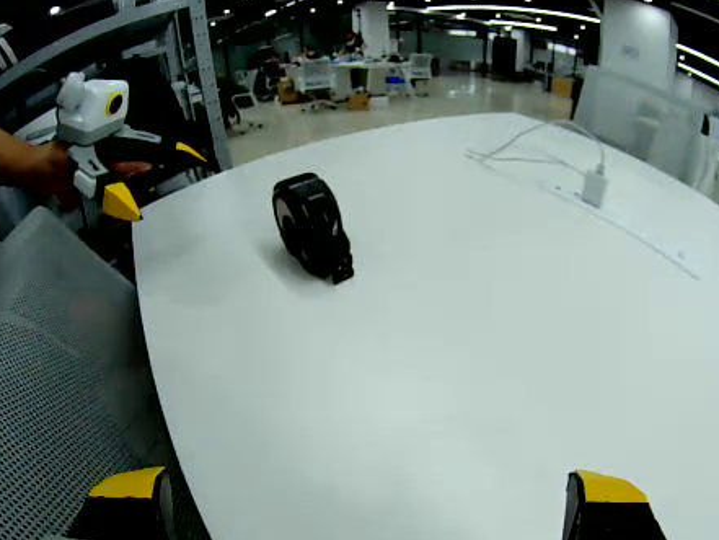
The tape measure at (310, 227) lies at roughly 12.0 inches from the camera.
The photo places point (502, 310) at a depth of 10.3 inches.
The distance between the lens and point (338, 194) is 17.8 inches.
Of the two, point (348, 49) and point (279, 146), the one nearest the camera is point (279, 146).
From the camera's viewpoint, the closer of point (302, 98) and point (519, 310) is point (519, 310).
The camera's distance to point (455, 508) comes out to 5.8 inches.
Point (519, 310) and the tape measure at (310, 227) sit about 7.6 inches from each other.
